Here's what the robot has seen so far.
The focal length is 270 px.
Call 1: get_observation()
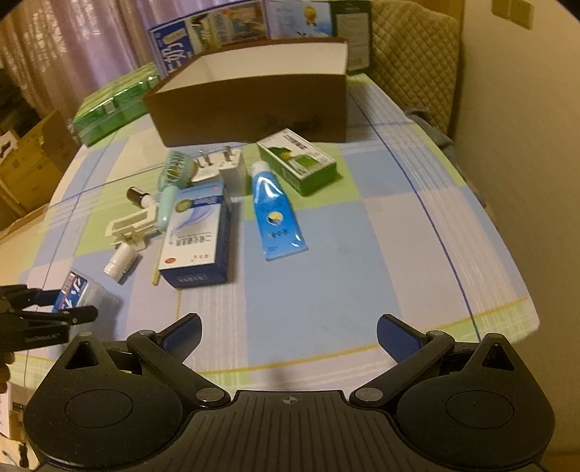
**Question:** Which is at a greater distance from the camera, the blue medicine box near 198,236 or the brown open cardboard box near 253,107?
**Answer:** brown open cardboard box

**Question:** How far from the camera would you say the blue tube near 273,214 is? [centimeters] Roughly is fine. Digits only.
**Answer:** 32

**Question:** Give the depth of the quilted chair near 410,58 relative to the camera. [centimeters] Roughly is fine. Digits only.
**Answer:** 63

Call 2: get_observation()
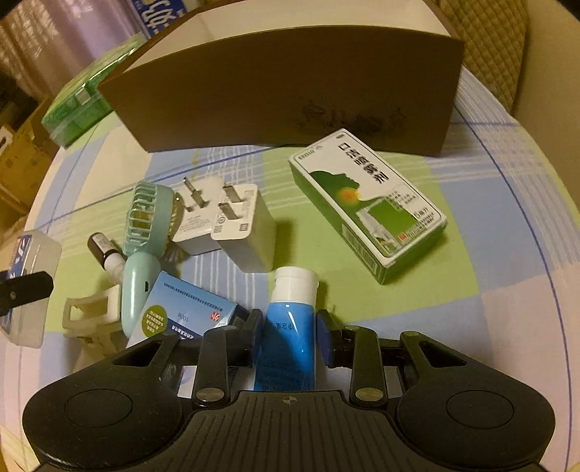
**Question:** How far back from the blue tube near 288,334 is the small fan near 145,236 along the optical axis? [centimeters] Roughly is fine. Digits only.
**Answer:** 6

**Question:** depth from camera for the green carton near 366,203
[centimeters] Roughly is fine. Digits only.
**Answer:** 17

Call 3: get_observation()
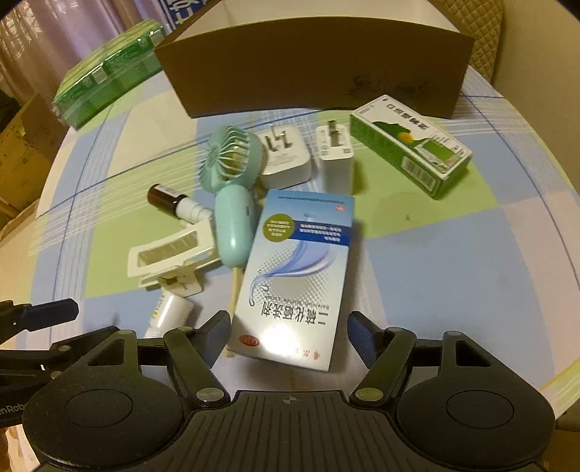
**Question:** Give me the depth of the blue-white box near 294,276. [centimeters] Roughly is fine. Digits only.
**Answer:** 17

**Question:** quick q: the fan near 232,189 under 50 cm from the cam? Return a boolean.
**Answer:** True

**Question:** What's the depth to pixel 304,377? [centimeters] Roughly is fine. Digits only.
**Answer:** 18

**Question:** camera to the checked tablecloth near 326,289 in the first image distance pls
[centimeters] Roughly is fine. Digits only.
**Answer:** 26

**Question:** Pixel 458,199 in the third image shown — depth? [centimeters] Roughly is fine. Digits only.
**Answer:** 21

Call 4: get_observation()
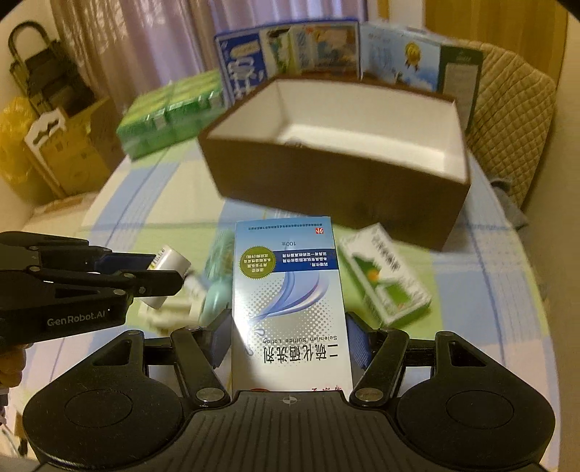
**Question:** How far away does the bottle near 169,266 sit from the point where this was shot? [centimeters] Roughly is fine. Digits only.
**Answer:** 19

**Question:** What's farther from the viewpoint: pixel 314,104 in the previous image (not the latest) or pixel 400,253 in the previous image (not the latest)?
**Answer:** pixel 314,104 in the previous image (not the latest)

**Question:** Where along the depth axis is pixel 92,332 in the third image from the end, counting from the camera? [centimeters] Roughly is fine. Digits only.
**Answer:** 17

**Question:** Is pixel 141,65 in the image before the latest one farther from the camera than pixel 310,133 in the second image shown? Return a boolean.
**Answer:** True

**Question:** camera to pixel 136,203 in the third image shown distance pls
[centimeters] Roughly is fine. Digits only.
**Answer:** 28

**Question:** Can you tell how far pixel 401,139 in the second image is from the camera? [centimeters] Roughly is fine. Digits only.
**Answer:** 20

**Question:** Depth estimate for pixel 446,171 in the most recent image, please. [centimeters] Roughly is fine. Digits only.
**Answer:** 37

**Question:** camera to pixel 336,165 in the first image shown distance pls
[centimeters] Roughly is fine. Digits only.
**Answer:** 33

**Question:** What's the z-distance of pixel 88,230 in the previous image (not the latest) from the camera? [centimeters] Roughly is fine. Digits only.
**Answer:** 28

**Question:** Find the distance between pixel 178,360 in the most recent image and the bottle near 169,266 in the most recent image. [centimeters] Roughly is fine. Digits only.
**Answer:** 13

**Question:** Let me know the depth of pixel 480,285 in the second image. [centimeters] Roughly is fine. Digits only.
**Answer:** 15

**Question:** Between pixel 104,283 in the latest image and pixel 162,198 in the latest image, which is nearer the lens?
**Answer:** pixel 104,283 in the latest image

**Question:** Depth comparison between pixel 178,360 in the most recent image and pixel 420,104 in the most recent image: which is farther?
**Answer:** pixel 420,104 in the most recent image

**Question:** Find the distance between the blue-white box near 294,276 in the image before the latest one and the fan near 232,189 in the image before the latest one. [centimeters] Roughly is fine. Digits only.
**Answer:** 9

